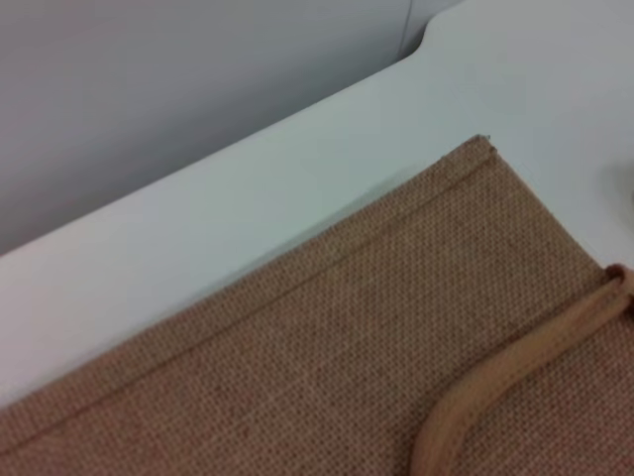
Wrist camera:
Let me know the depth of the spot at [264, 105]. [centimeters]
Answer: 36.3 centimeters.
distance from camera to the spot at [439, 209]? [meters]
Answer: 0.275 meters.
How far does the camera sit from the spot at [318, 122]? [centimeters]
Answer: 33.7 centimeters.
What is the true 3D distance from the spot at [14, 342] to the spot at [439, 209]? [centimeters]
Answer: 18.7 centimeters.
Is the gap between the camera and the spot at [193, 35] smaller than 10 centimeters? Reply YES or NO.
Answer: NO.
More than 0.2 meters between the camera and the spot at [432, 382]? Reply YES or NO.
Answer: YES.
